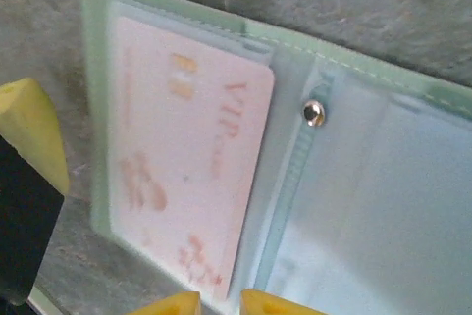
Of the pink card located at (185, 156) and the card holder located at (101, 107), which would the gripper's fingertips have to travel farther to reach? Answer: the card holder
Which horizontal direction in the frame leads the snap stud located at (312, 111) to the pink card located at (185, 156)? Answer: left
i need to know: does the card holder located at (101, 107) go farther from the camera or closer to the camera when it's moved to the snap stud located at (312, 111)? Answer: closer
